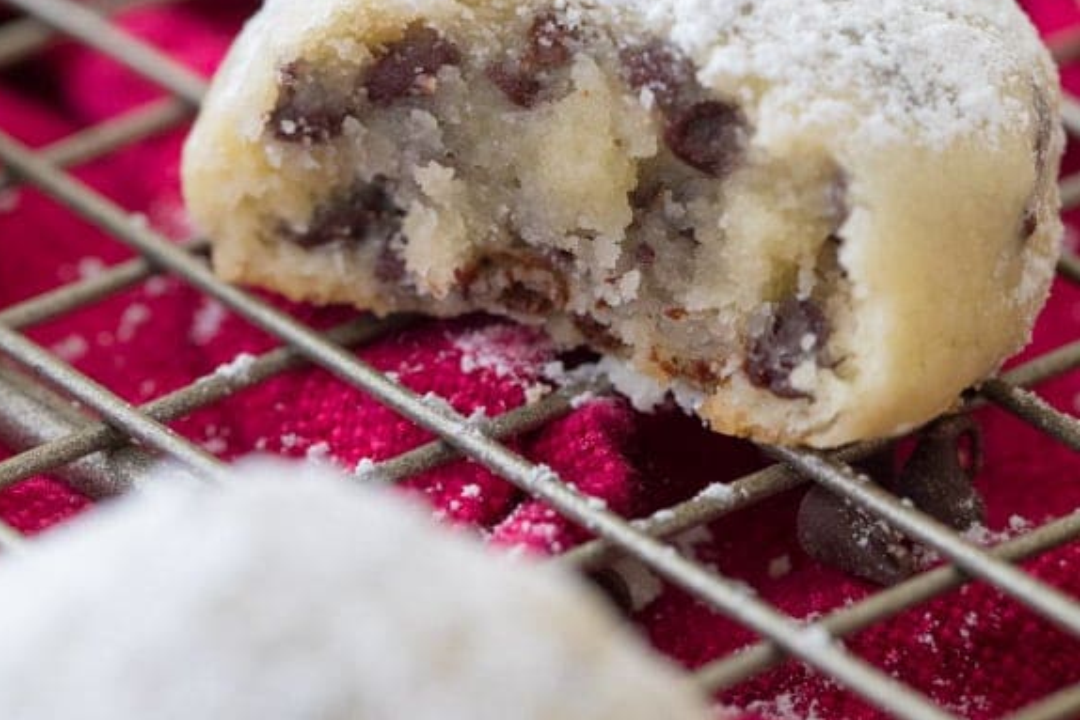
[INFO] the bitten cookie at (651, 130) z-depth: 18.2 centimeters
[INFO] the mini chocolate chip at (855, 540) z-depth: 17.9 centimeters
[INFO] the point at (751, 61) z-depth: 17.8 centimeters
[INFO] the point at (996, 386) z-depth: 18.5 centimeters
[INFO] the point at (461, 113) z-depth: 18.6 centimeters
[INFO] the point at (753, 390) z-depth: 18.1 centimeters
